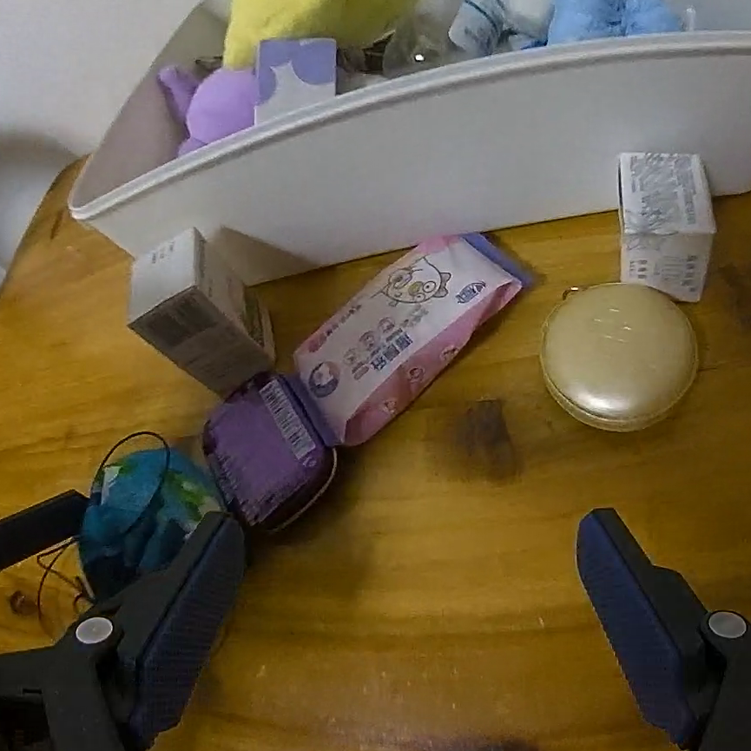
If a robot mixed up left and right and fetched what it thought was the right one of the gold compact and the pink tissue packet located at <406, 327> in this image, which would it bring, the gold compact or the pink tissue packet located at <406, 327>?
The pink tissue packet
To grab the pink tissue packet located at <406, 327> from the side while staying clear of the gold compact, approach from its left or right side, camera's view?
Left
